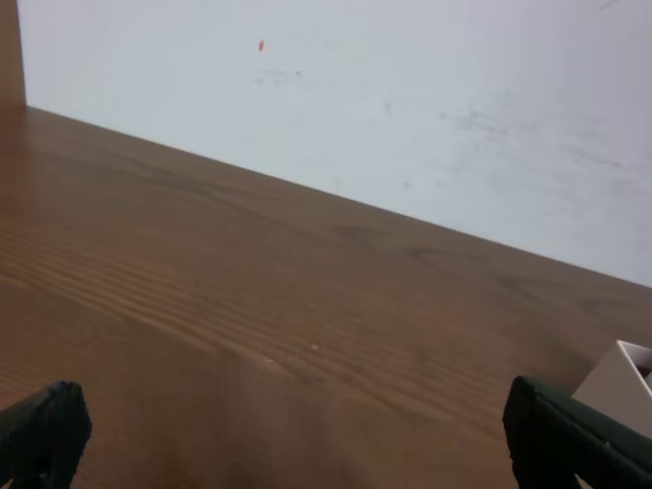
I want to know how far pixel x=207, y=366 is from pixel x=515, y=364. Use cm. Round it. 27 centimetres
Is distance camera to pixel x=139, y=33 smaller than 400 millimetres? no
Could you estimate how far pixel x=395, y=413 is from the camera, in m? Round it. 0.32 metres
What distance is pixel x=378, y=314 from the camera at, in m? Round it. 0.42 metres
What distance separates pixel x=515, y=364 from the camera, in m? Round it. 0.40 metres
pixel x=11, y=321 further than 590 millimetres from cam no
